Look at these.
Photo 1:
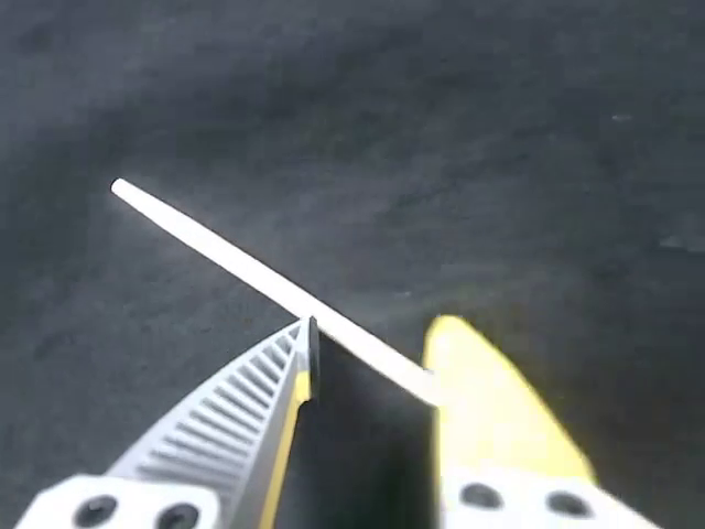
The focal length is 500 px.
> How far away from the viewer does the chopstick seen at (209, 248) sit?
The depth is 14.3 cm.
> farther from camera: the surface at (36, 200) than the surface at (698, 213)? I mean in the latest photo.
yep
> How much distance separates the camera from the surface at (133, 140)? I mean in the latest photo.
Roughly 14.8 cm from the viewpoint.
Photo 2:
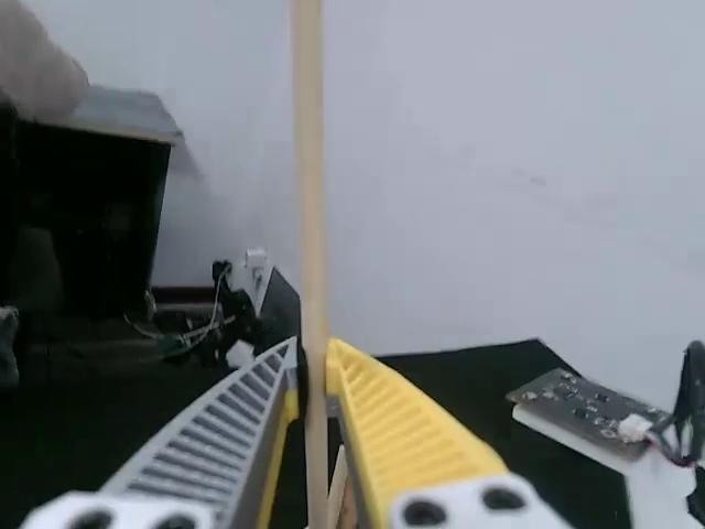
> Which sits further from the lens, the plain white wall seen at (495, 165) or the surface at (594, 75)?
That's the plain white wall seen at (495, 165).
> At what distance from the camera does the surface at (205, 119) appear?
Around 149.3 cm.
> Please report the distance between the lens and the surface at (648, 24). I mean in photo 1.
11.2 cm from the camera.
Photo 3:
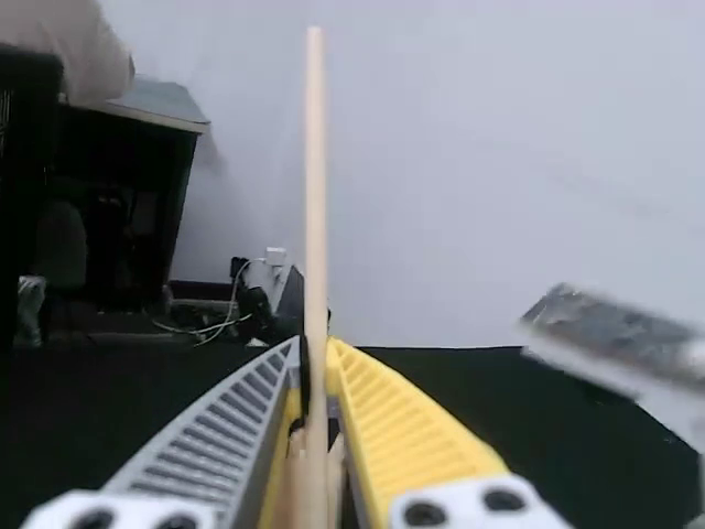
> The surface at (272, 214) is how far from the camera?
Depth: 158.7 cm.
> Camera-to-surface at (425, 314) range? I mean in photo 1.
Looks like 13.2 cm.
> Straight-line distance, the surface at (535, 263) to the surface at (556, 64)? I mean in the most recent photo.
Around 29.9 cm.
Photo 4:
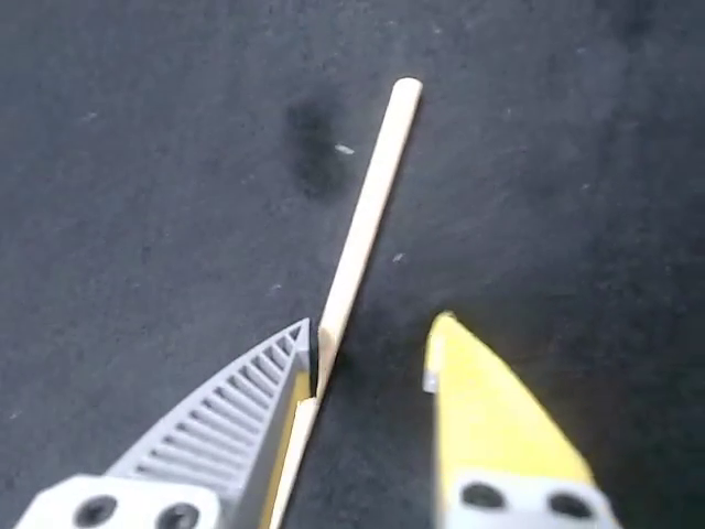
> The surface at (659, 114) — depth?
Roughly 10.1 cm from the viewpoint.
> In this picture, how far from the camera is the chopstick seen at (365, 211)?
Estimated at 11.5 cm.
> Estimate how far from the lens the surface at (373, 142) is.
Depth: 11.4 cm.
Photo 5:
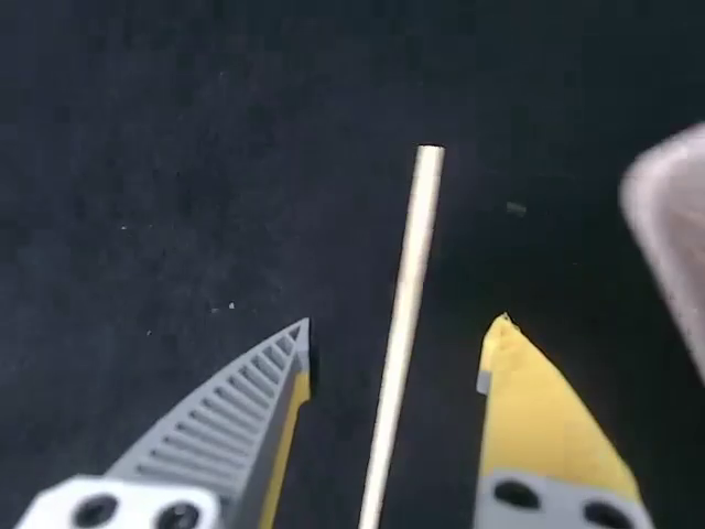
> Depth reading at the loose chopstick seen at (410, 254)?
18.7 cm.
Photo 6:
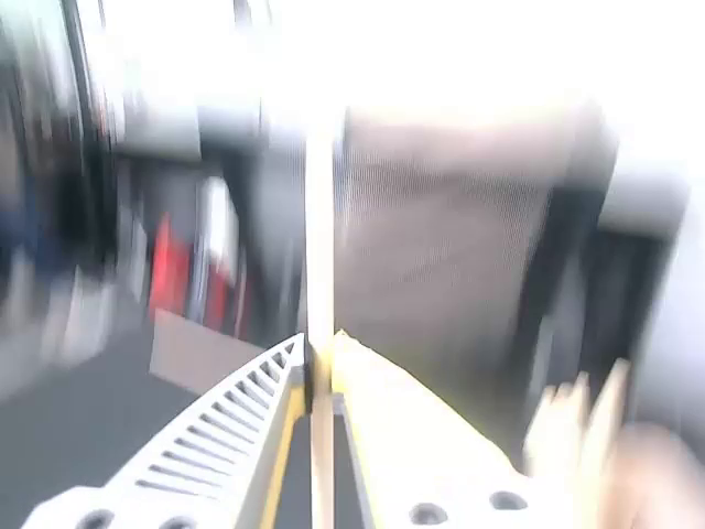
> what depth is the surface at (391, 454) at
Somewhere near 8.4 cm.
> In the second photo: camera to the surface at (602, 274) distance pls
It's 67.5 cm away.
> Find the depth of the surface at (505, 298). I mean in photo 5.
It's about 18.7 cm away.
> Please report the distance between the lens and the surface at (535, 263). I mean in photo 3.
Maybe 77.0 cm.
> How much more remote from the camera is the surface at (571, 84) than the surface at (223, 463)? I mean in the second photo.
About 60.6 cm.
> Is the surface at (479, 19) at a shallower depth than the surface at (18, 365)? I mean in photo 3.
nope
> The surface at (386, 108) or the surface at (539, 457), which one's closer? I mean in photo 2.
That would be the surface at (539, 457).
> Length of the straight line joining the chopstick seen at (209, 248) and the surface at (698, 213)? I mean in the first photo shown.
My estimate is 12.4 cm.
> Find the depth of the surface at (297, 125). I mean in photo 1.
It's about 13.9 cm away.
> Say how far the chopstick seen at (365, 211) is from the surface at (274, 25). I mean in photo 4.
Somewhere around 4.8 cm.
